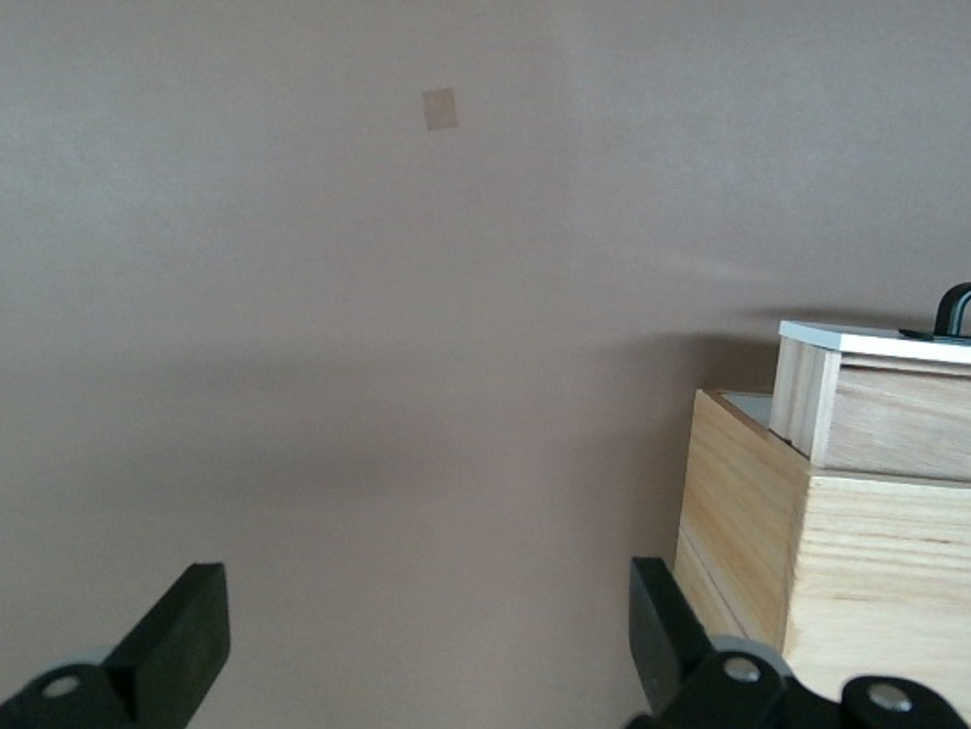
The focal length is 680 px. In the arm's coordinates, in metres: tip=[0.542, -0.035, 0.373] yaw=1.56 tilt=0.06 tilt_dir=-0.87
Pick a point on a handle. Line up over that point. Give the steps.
Handle: at (950, 309)
Spot straight below the gripper: (485, 332)
Gap right in the picture ≈ 0.261 m
Gap up in the picture ≈ 0.035 m
Picture right, in the arm's axes = (cos(yaw), sin(yaw)) = (cos(1.56), sin(1.56)) = (0.011, 1.000)
Picture up, in the arm's axes = (-sin(yaw), cos(yaw)) = (-1.000, 0.011)
Move = gap right · picture right + gap up · picture up = 0.261 · (0.011, 1.000) + 0.035 · (-1.000, 0.011) = (-0.032, 0.261) m
Target = tip + move = (0.542, -0.035) + (-0.032, 0.261) = (0.510, 0.226) m
Distance to move = √((-0.032)² + 0.261²) = 0.263 m
Lined up already (within 0.02 m)? 0.263 ≥ 0.02, so no
